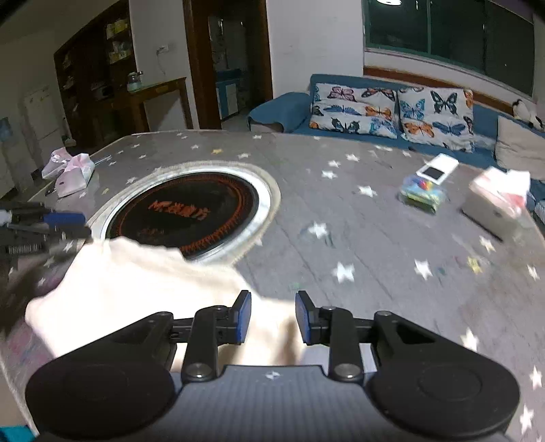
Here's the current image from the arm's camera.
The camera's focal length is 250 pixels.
Operator: If I'm looking through this camera, how far away is the coloured packet at 422,190? Measure in metres. Return JSON.
Robot: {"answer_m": 0.322}
Operator: If I'm looking through this camera, how far away is point 336,175? Measure in metres. Return JSON.
Robot: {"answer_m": 0.395}
Operator: If I'm looking through this camera, how far away is the white box at 438,168? Measure in metres. Return JSON.
Robot: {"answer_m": 0.387}
Operator: If I'm looking through this camera, how far away is the pink tissue pack at 72,170? Measure in metres. Return JSON.
Robot: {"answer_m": 0.426}
Operator: If I'm looking through this camera, how far away is point 389,123? Measure in metres. Return JSON.
Robot: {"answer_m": 1.518}
